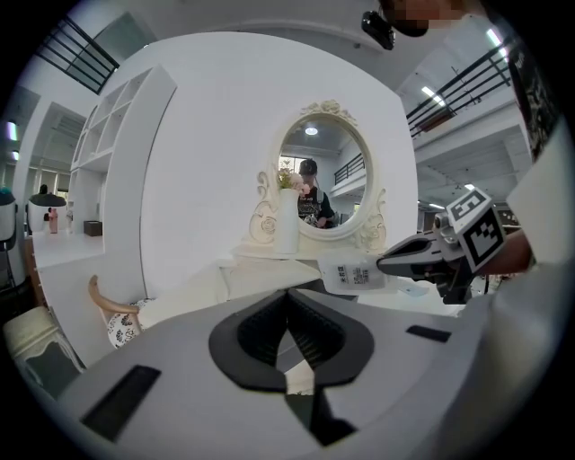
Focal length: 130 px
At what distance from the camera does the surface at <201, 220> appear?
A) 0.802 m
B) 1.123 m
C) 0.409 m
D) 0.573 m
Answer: D)
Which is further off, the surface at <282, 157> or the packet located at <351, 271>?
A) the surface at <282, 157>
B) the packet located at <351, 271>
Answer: A)
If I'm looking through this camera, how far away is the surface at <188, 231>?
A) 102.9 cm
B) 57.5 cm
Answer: B)
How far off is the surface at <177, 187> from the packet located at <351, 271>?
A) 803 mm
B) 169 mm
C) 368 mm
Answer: A)
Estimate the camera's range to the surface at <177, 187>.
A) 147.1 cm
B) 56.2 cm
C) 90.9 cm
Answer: B)
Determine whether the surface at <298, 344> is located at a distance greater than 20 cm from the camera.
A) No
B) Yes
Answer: A)
